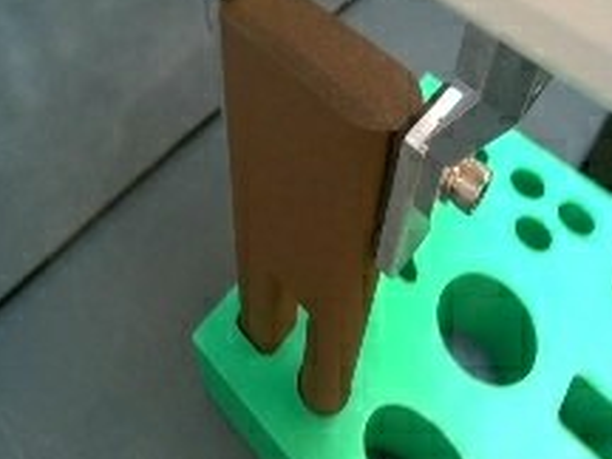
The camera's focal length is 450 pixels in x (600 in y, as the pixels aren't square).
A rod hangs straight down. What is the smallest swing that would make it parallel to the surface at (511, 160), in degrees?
about 88°
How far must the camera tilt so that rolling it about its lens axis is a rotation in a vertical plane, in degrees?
about 50°
